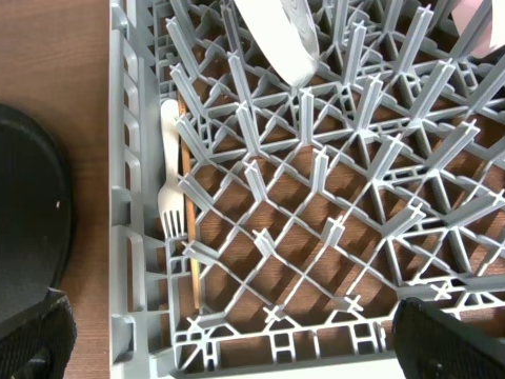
Prompt: Please report the left/right offset of the rack near (121,158) from the gripper. Give it in centimeters. Round it. Say it as you would aloud.
Response: nine centimetres left

Prompt: Looking at this frame, how far are the fingertips from the stick near (189,211), in centimeters? Round it. Say it as you would aloud.
Response: twenty-four centimetres

Prompt: tcp to the rack near (121,158) along the approach axis, how far
Give it in centimeters. Round it. Say it as you would aloud.
Response: nineteen centimetres

Prompt: What's the approach distance from the fingertips to the fork near (173,167), in centimeters? Round it. Say it as you would aloud.
Response: twenty-five centimetres

Prompt: Lateral offset, tool tip to the fork near (173,167), in centimeters? Round it. Say it as you would aloud.
Response: six centimetres left

